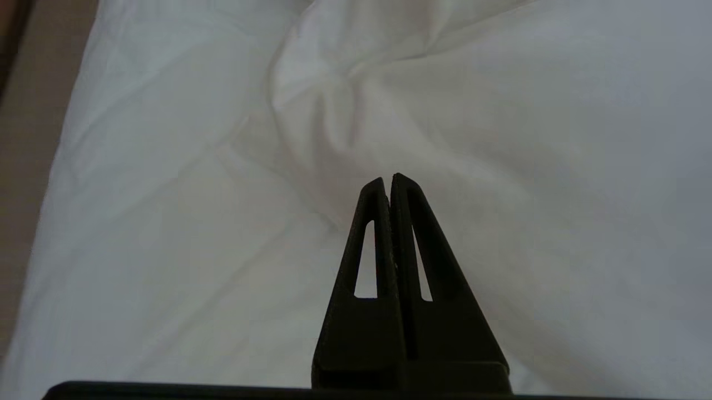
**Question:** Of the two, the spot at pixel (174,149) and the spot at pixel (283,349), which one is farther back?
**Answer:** The spot at pixel (174,149).

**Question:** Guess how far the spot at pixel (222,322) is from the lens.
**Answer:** About 25.3 centimeters.

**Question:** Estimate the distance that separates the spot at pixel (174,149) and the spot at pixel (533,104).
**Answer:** About 27.7 centimeters.

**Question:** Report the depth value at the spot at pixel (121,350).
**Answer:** About 24.7 centimeters.

